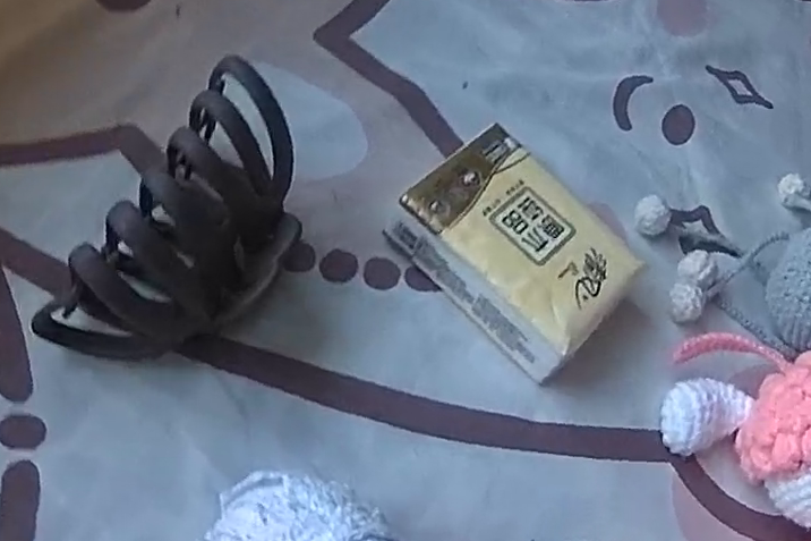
To drag the yellow tissue pack toward the centre of the photo, which way should it be pulled, right or left?
A: right
B: left
-> B
If this image were split down the middle into two tiles, which tile would lack the yellow tissue pack, right or left?
A: left
B: right
-> A
